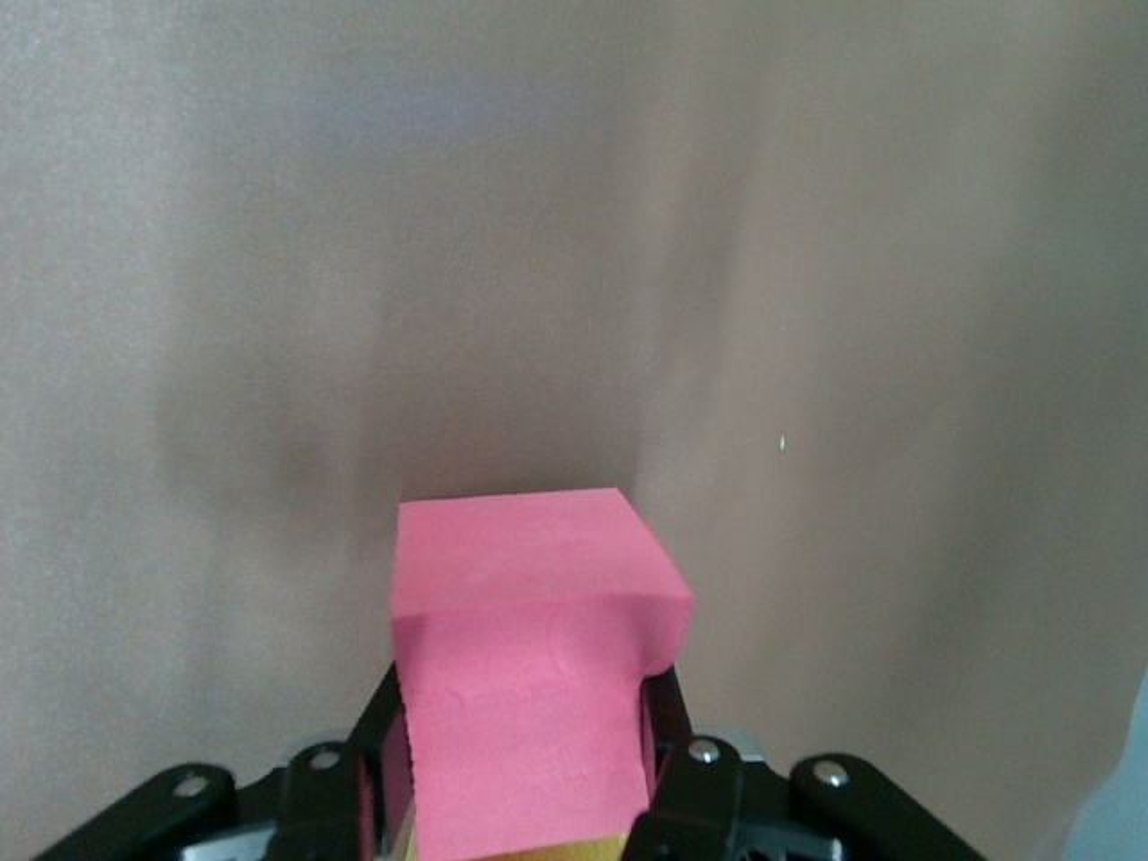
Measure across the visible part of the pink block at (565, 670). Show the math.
Actual size ≈ 5.1 cm
Opposite edges: (402, 683), (670, 663)
Apparent size = √((670 - 402)² + (683 - 663)²) = 269 px
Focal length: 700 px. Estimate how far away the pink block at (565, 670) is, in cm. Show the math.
Depth = focal length · actual size / apparent size = 700 · 5.1 / 269 = 13.3 cm
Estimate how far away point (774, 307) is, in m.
0.220
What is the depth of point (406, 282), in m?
0.168
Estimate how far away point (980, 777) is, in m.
0.352
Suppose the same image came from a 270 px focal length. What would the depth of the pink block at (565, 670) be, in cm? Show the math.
Depth = focal length · actual size / apparent size = 270 · 5.1 / 269 = 5.1 cm
